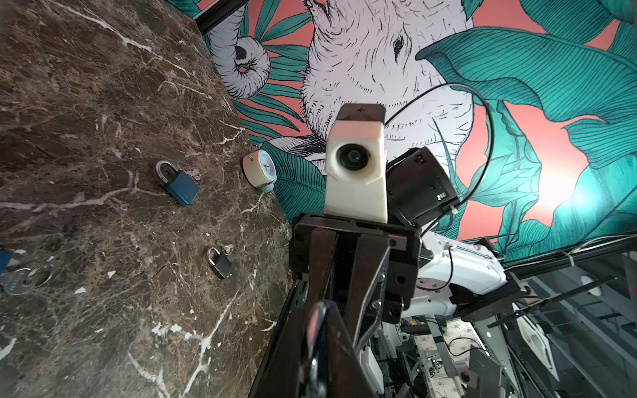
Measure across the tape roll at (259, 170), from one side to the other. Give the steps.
Real span ≈ 7.9 cm
Edge pixels: (247, 178), (274, 165)
Apparent span = √((274 - 247)² + (178 - 165)²) = 30 px
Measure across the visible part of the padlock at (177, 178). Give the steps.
Real span ≈ 4.1 cm
Edge pixels: (166, 191), (184, 171)
Apparent span = √((184 - 166)² + (191 - 171)²) = 27 px
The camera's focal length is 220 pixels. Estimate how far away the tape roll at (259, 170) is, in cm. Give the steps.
Depth = focal length · real span / apparent span = 220 · 7.9 / 30 = 57.9 cm
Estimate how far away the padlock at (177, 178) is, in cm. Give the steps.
Depth = focal length · real span / apparent span = 220 · 4.1 / 27 = 33.4 cm
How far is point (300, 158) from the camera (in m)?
0.730
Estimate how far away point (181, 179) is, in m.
0.358
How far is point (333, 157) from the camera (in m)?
0.136
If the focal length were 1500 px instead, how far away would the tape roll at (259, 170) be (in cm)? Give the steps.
Depth = focal length · real span / apparent span = 1500 · 7.9 / 30 = 395.0 cm
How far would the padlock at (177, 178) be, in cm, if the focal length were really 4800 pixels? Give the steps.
Depth = focal length · real span / apparent span = 4800 · 4.1 / 27 = 728.9 cm
